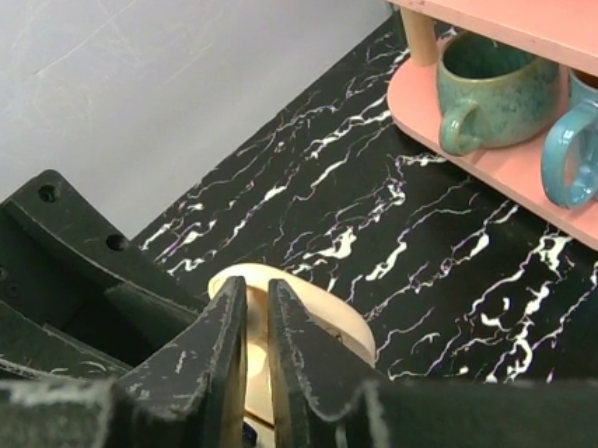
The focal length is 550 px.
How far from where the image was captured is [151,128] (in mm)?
677

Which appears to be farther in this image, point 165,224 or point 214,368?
point 165,224

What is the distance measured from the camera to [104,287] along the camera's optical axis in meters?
0.198

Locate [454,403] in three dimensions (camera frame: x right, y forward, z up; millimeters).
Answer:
(9, 34, -11)

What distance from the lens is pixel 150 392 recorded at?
7.4 cm

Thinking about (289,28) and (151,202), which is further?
(289,28)

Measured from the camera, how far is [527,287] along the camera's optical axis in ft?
1.516

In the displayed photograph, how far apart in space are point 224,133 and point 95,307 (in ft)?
1.792

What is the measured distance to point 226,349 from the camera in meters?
0.098

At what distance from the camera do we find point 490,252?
494 millimetres

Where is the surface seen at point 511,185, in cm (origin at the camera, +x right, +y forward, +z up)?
(18.7, 49.8, 3.4)

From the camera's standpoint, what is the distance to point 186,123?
2.322 ft

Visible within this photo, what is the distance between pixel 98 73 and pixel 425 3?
369 millimetres

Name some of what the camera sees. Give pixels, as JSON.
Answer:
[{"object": "lid", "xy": [331, 312]}]

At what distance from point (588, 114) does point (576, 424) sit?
0.402 m

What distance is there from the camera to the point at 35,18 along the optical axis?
54.3 centimetres

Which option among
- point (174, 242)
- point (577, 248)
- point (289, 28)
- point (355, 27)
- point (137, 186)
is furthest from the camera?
point (355, 27)

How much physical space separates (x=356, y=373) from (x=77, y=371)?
0.114 meters
